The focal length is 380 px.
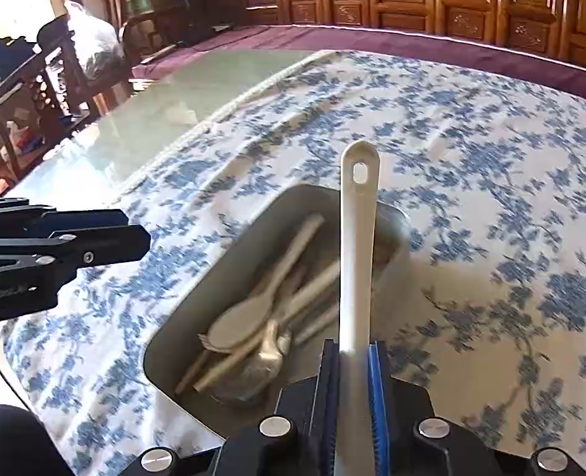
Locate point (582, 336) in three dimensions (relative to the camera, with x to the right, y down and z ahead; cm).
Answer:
(22.2, 7.5, 22.6)

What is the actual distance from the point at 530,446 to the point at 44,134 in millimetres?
1425

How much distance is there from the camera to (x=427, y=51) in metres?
1.006

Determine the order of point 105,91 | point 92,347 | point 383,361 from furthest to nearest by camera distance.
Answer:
point 105,91 > point 92,347 > point 383,361

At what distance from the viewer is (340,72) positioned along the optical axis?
0.643 metres

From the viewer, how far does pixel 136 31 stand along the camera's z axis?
4.923 ft

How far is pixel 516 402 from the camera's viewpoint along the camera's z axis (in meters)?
0.210

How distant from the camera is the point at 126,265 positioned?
0.393 m

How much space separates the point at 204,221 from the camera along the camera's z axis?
16.18 inches

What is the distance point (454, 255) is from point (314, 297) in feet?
0.424

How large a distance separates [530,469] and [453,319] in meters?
0.228

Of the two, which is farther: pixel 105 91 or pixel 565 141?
pixel 105 91

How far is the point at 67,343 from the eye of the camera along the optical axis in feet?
1.093

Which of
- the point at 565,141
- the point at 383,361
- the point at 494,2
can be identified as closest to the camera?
the point at 383,361

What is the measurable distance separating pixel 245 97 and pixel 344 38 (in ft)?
2.515

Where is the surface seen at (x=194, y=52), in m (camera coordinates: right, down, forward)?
(-0.438, -0.774, 1.438)

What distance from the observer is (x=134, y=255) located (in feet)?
0.610

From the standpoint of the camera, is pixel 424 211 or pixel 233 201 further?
pixel 233 201

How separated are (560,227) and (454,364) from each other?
0.626 ft

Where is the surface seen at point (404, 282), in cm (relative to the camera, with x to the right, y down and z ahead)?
(9.0, 3.6, 29.8)

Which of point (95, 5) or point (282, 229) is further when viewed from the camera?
point (95, 5)

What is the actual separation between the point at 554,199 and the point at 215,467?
1.332 feet

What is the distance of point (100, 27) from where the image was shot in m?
1.567
